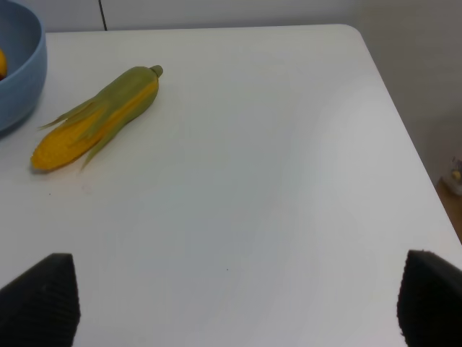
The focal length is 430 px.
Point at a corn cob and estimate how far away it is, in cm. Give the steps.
Location: (92, 124)
Edges: (32, 166), (158, 84)
Apparent size = sqrt((158 - 32)^2 + (166 - 84)^2) = 150 px
Actual size ≈ 17.1 cm
Depth = focal length * actual size / apparent size = 430 * 17.1 / 150 = 49.0 cm
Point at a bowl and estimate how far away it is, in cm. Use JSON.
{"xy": [23, 45], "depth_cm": 52.5}
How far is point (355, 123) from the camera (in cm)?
54.0
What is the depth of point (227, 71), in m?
0.603
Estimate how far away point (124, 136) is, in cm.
52.2
